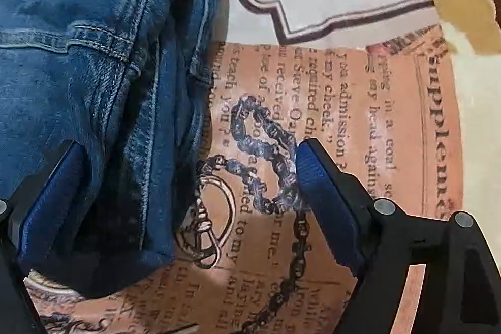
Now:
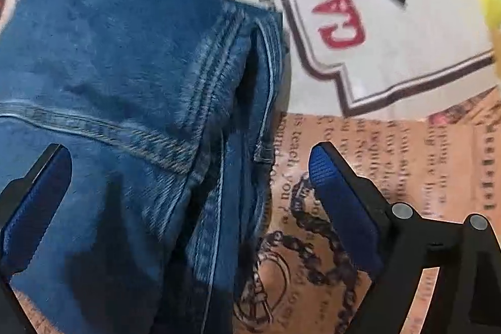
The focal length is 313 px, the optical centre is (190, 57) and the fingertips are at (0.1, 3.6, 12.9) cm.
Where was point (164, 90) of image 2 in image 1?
out of view
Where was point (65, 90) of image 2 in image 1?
[19, 13]
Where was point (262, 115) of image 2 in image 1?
[197, 31]
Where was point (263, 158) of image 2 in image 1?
[200, 76]
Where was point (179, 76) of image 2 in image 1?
out of view
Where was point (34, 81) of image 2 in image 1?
out of view
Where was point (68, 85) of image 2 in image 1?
[21, 8]
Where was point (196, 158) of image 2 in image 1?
[133, 50]
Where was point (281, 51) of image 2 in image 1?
out of view
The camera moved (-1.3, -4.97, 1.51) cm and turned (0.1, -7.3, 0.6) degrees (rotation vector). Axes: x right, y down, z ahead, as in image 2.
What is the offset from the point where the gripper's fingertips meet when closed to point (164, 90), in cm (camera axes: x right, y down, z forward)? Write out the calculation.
Same point in image 1: out of view, so can't triangulate
Estimated depth ~ 15.7 cm
Right of the camera = (x - centre x) * depth / focal length = (164 - 190) * 15.7 / 313 = -1.3 cm
Down from the camera = (y - centre y) * depth / focal length = (90 - 57) * 15.7 / 313 = 1.7 cm
From the fingertips = (right, down, depth) - fingertips = (-1.3, 1.7, 15.7) - (0.1, 3.6, 12.9) = (-1.4, -1.9, 2.8) cm
Would closing now pinch that exact spot? no
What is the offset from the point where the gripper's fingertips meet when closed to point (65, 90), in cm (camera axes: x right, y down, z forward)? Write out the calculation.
Same point in image 1: (19, 13)
Lens distortion: too large to triangulate
Estimated depth ~ 17.4 cm
Right of the camera ~ -7.3 cm
Down from the camera ~ 1.9 cm
From the fingertips = (right, down, depth) - fingertips = (-7.3, 1.9, 17.4) - (0.1, 3.6, 12.9) = (-7.4, -1.7, 4.5) cm
Would closing now pinch that exact spot? no
